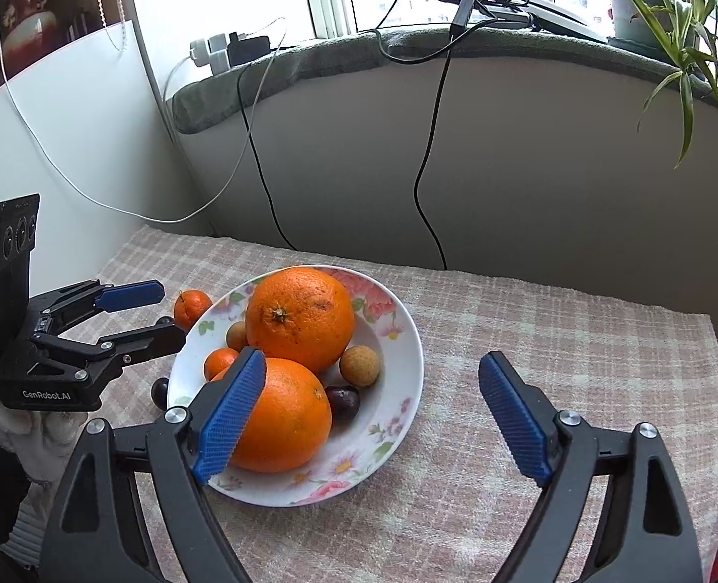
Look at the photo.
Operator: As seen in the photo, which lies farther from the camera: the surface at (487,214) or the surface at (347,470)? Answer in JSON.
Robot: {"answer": "surface at (487,214)"}
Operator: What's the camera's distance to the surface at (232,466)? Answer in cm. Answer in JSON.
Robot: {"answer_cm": 15.2}
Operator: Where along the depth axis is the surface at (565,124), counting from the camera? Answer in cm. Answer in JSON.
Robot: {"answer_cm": 22.0}
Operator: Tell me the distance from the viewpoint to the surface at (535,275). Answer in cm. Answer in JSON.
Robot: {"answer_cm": 36.2}
